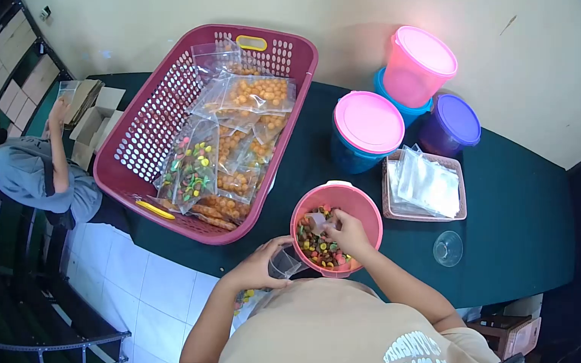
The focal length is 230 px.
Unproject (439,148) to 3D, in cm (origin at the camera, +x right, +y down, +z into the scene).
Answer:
(56.5, -11.7, 74.4)

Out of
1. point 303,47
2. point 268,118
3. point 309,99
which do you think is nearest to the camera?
point 303,47

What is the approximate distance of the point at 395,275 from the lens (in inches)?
15.26

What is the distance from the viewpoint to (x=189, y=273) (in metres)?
1.348

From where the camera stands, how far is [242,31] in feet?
1.880

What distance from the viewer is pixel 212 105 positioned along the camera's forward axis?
0.625 meters

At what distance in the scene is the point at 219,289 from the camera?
1.316 ft

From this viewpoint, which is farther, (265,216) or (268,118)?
(265,216)

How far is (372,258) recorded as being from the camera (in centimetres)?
42.1

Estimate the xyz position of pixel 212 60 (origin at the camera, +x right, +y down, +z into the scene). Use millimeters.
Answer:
(-265, -399, 669)

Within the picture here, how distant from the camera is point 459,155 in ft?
2.450

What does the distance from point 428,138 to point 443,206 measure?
28.7cm

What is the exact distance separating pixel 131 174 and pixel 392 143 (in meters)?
0.735

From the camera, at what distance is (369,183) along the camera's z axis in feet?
2.495

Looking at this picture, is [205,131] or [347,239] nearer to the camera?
[347,239]

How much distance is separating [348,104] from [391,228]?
1.413 ft

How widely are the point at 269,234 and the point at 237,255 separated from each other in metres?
0.113

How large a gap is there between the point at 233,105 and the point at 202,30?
27.6 cm

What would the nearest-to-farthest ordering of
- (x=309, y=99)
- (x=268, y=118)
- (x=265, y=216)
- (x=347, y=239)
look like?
(x=347, y=239), (x=268, y=118), (x=265, y=216), (x=309, y=99)

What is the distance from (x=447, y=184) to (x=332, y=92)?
53.7cm

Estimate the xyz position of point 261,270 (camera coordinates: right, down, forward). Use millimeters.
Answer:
(-57, 172, 426)

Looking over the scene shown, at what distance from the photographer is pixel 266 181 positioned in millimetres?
418

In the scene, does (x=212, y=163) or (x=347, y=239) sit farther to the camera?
(x=212, y=163)
